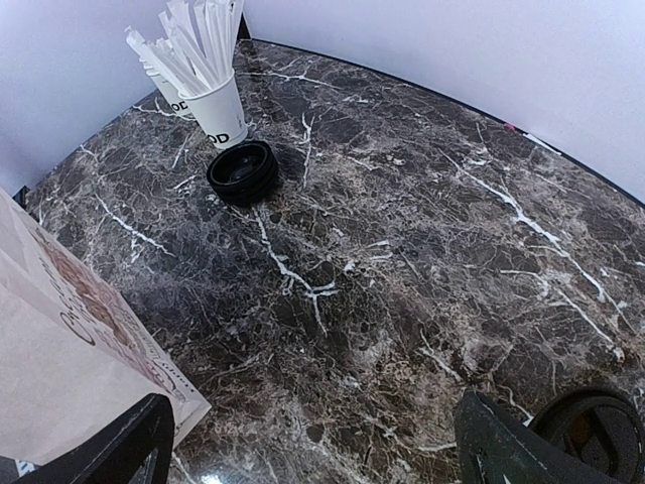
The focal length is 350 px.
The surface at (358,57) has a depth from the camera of 62.1 cm.
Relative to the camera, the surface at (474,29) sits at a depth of 39.5 cm.
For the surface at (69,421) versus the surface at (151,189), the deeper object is the surface at (151,189).
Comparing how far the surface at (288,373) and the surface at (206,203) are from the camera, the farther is the surface at (206,203).
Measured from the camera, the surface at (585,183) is 35.2 cm away.
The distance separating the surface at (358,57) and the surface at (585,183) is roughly 47.8 cm.
